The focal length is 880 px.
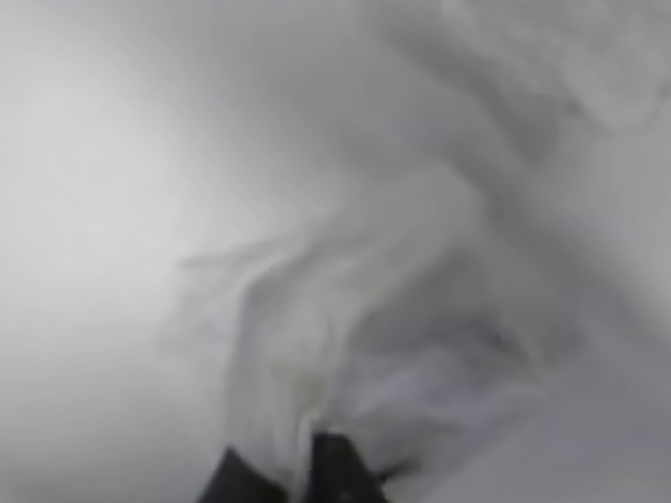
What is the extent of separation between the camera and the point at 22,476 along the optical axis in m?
0.146

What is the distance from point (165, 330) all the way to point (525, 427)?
65 mm

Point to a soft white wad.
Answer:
[324,333]

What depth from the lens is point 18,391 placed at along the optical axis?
0.472 feet

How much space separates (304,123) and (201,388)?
0.047 metres

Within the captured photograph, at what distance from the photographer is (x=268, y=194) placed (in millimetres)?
145

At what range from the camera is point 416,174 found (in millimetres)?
148

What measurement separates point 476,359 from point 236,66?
63 millimetres

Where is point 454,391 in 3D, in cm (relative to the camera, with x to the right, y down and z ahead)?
(2.0, 2.4, 15.0)

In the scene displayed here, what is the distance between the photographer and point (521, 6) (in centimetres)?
14.6

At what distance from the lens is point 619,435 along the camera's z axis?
160 millimetres

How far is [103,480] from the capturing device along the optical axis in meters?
0.148

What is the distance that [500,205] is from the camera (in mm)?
151

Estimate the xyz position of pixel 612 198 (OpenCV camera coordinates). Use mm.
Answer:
(46, -9, 153)
